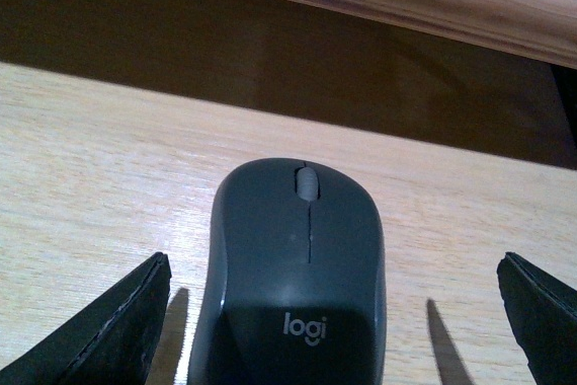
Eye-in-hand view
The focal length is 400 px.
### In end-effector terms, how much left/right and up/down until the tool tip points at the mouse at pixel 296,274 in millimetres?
8 millimeters left; 6 millimeters down.

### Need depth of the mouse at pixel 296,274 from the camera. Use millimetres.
Around 107 millimeters.

